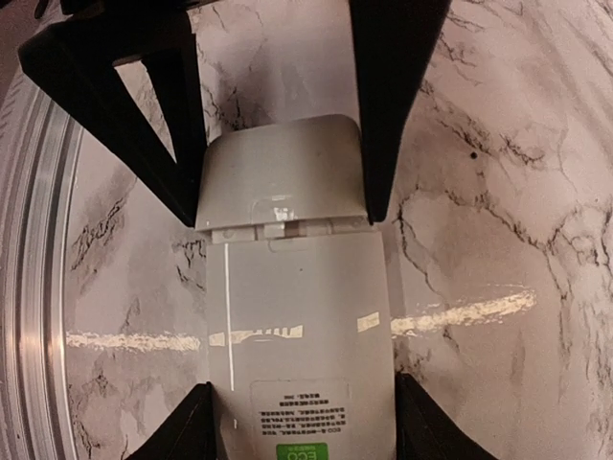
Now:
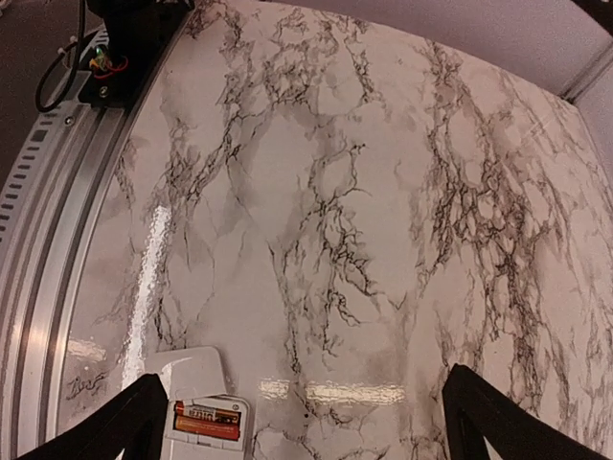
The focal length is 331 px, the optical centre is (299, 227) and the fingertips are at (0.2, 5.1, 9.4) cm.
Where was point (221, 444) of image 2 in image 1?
[330, 227]
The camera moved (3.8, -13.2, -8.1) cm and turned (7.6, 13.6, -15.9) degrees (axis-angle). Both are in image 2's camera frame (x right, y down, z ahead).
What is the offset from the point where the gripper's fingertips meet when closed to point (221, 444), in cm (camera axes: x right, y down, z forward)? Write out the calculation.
In image 1: (330, 227)
Lens distortion: too large to triangulate
Depth: about 18.2 cm
Right of the camera: about -5.1 cm
Down from the camera: about 14.3 cm
From the fingertips = (right, down, depth) - fingertips = (-5.1, 14.3, 18.2) - (0.2, 5.1, 9.4) = (-5.3, 9.2, 8.8) cm
If I closed now, would that point be between the fingertips? no
